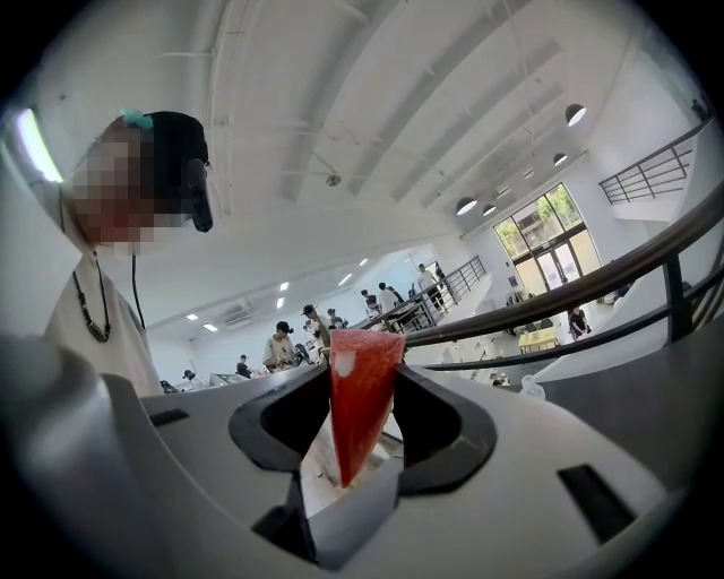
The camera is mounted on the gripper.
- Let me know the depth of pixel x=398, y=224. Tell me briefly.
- 4.26 m from the camera.
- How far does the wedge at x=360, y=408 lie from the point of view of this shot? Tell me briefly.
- It's about 0.08 m away.
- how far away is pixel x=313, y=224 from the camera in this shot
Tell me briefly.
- The camera is 2.94 m from pixel x=313, y=224.
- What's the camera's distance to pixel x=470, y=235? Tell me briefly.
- Looks like 6.37 m.
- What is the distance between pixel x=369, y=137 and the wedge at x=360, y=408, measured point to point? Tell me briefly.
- roughly 3.46 m
